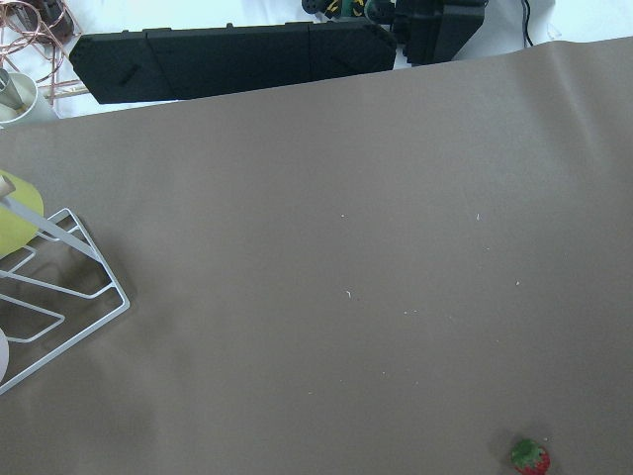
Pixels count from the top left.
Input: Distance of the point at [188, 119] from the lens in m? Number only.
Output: 0.541
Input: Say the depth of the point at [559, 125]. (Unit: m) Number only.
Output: 0.535
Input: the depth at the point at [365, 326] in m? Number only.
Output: 0.464
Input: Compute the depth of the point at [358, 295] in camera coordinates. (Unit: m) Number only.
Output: 0.474
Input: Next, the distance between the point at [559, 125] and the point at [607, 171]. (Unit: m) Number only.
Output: 0.075
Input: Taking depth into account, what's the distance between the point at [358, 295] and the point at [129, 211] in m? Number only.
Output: 0.266
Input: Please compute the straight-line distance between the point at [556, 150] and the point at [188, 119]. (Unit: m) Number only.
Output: 0.426
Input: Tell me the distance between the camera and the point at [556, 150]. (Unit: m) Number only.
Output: 0.524
